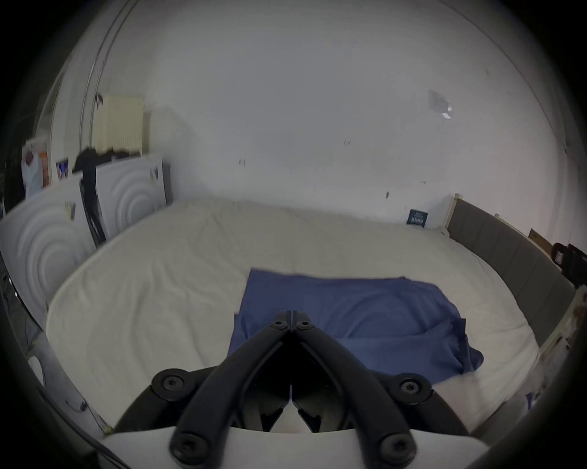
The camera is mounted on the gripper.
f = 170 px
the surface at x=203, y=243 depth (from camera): 0.580 meters
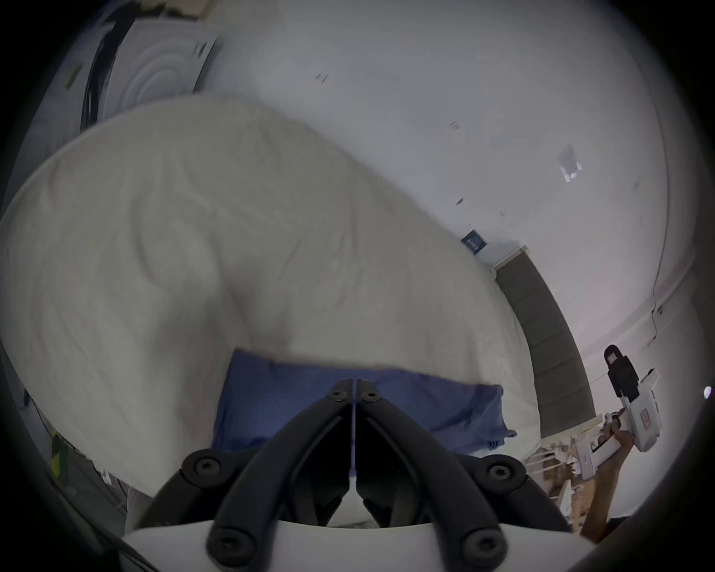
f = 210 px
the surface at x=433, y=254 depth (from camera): 0.724 meters
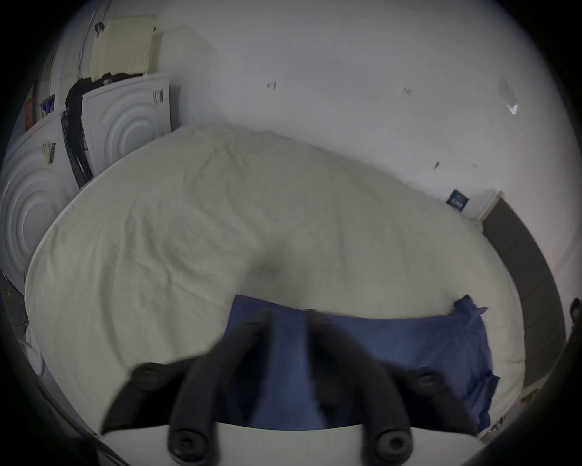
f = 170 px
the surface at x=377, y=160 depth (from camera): 0.798 meters
